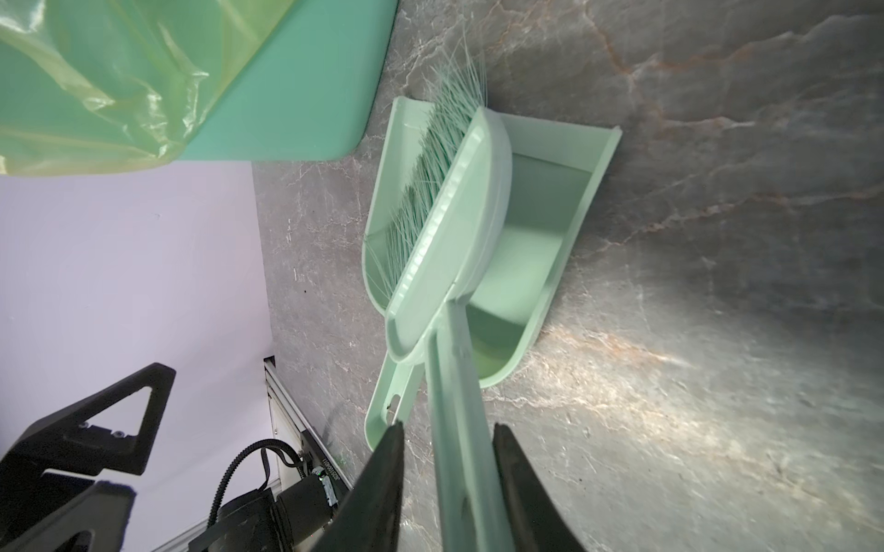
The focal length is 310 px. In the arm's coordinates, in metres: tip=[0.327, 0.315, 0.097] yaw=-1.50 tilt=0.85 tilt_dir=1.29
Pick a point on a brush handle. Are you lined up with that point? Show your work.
Brush handle: at (468, 480)
Spot straight below the gripper: (443, 442)
Offset right in the picture: about 0.016 m
Offset up in the picture: about 0.004 m
Picture right, in the arm's axes = (cos(yaw), sin(yaw)) = (cos(-1.50), sin(-1.50)) = (0.071, -0.997)
Picture up, in the arm's axes = (-sin(yaw), cos(yaw)) = (0.997, 0.071)
Move = offset right * picture right + offset up * picture up = 0.016 * (0.071, -0.997) + 0.004 * (0.997, 0.071) = (0.005, -0.016) m
New position = tip + move = (0.327, 0.315) + (0.005, -0.016) = (0.332, 0.299) m
Length of the move = sqrt(0.005^2 + (-0.016)^2) = 0.017 m
Lined up (within 0.02 m)? 0.017 < 0.02, so yes
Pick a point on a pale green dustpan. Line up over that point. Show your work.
Pale green dustpan: at (563, 154)
Spot straight below the gripper: (443, 442)
Offset right in the picture: about -0.008 m, ignoring height (the point only appears right of the landing spot because of the viewpoint)
Offset up in the picture: about 0.086 m
Picture right, in the arm's axes = (cos(yaw), sin(yaw)) = (cos(-1.50), sin(-1.50)) = (0.071, -0.997)
Picture up, in the arm's axes = (-sin(yaw), cos(yaw)) = (0.997, 0.071)
Move = offset right * picture right + offset up * picture up = -0.008 * (0.071, -0.997) + 0.086 * (0.997, 0.071) = (0.085, 0.014) m
New position = tip + move = (0.327, 0.315) + (0.085, 0.014) = (0.412, 0.329) m
Length of the move = sqrt(0.085^2 + 0.014^2) = 0.086 m
Lined up before moving (within 0.02 m)? 0.086 >= 0.02, so no
